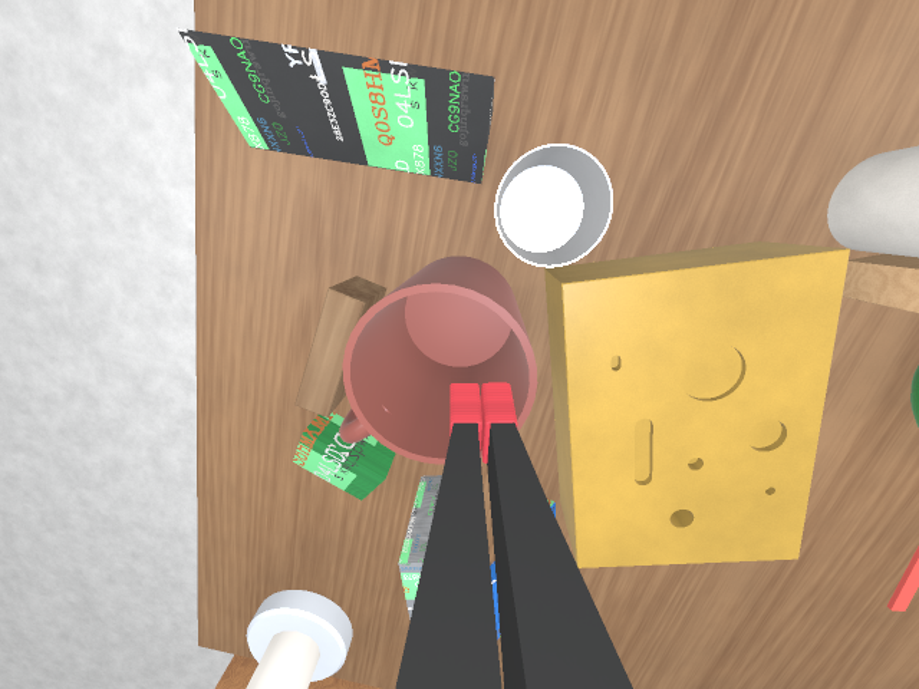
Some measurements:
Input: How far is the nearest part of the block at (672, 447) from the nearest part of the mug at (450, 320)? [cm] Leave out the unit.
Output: 1.9
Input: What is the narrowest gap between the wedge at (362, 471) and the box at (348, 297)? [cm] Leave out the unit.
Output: 2.5
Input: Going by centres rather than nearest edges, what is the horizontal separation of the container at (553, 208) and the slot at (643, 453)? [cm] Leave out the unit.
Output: 13.7
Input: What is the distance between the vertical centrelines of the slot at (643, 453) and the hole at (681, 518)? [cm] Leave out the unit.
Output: 5.0
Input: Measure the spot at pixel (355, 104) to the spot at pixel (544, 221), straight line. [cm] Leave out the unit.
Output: 11.6
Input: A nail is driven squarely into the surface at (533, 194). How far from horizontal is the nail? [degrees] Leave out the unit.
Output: 90
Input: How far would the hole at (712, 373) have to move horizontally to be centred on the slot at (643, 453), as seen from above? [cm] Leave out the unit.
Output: 5.4
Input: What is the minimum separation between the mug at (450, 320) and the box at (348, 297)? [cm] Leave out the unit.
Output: 1.2
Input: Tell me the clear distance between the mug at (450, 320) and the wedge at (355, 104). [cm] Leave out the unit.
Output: 4.3
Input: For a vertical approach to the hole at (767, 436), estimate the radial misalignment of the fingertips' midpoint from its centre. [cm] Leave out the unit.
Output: 15.5
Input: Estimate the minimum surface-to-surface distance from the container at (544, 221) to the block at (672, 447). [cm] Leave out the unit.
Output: 0.7
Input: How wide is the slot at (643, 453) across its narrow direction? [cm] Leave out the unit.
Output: 0.9
